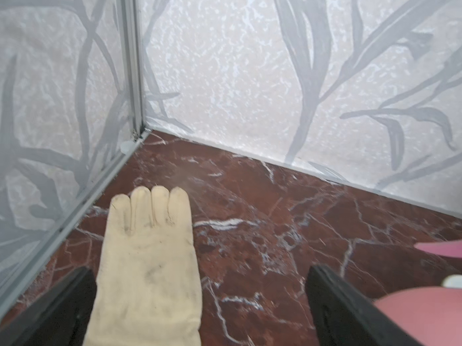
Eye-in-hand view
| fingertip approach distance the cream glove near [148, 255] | 16 cm |
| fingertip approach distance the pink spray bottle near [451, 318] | 5 cm |
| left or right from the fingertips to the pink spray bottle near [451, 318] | Right |
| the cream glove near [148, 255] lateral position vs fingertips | Left 7 cm |
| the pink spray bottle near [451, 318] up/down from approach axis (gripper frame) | Down 12 cm |
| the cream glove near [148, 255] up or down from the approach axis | Down |
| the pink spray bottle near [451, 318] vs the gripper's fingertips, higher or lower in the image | Lower |
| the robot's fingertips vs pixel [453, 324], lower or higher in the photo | Higher |
